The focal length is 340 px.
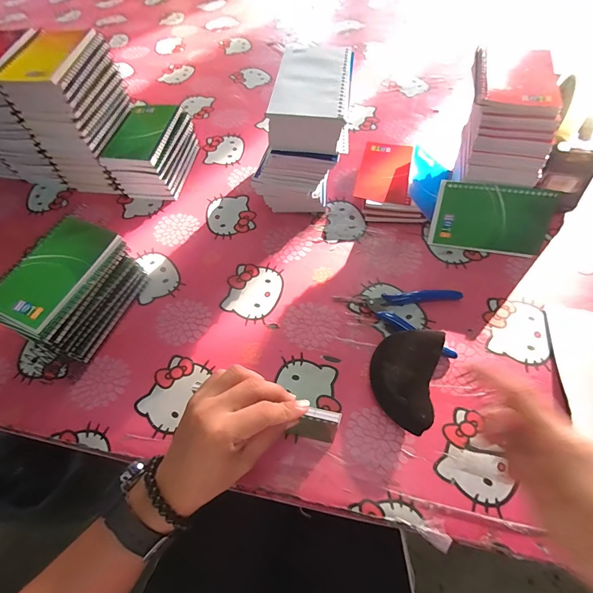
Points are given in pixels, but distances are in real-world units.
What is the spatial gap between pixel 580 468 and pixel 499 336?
0.700 ft

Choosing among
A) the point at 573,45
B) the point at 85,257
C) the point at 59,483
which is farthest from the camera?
the point at 59,483

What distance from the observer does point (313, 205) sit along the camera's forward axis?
1.573 feet

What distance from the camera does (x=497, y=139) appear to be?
0.388 m

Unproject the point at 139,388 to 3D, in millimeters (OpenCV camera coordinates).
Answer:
(-179, 105, 380)

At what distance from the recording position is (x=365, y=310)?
0.416 meters

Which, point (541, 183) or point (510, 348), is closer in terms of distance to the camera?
point (510, 348)

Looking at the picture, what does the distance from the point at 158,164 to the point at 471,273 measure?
454 millimetres

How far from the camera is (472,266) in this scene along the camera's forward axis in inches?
17.21

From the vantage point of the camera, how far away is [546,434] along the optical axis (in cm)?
20.7

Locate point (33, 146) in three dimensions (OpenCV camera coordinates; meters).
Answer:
(-0.395, -0.225, 0.499)

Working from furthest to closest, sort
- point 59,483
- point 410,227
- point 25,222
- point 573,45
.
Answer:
point 59,483 > point 573,45 > point 25,222 > point 410,227

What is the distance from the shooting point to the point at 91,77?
0.460 m

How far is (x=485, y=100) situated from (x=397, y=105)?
294 mm

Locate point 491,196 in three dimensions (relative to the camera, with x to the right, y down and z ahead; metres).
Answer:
(0.243, -0.125, 0.423)

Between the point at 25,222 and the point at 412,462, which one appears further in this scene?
the point at 25,222

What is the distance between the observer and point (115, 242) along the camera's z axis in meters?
0.380

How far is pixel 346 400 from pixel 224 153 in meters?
0.460

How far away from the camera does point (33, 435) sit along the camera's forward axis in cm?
36.1

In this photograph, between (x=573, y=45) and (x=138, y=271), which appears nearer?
(x=138, y=271)

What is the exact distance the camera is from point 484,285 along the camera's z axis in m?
0.422

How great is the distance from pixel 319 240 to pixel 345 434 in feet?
0.845

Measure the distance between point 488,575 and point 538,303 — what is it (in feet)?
3.019
